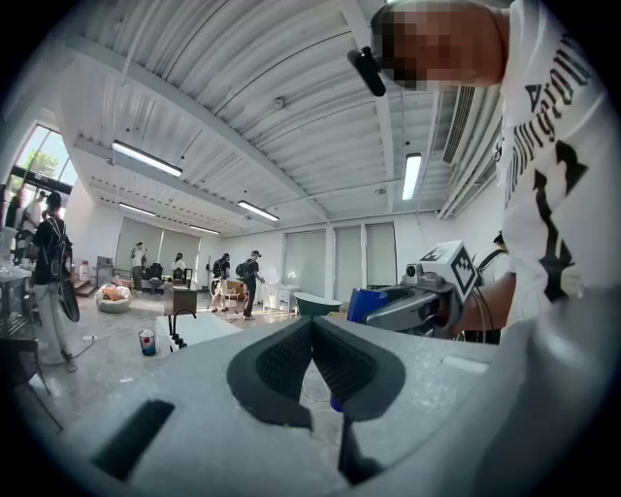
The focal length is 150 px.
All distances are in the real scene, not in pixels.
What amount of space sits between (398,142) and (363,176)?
0.929m

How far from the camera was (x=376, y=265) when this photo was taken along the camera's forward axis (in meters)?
3.834

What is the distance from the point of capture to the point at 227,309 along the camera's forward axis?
3.937 metres

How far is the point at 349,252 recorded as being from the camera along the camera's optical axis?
425.7 cm

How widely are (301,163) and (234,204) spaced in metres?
2.473

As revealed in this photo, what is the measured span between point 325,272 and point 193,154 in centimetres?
422.4

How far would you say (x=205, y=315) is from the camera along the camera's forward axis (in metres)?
1.710

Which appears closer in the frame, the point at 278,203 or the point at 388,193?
the point at 388,193

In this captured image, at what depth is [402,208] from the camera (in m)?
3.416

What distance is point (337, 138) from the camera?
5.675ft

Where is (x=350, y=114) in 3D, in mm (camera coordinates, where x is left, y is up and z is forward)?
(-475, 1546, 1339)

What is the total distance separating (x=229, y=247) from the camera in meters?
6.059

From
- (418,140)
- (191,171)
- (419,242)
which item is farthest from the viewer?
(419,242)

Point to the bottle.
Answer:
(367,303)

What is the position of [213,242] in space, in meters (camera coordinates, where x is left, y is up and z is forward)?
(4.061, 0.145, 5.530)

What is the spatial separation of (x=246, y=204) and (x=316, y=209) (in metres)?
1.709

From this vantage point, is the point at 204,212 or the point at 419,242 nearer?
the point at 419,242

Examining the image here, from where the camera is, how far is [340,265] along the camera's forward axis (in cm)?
432.1
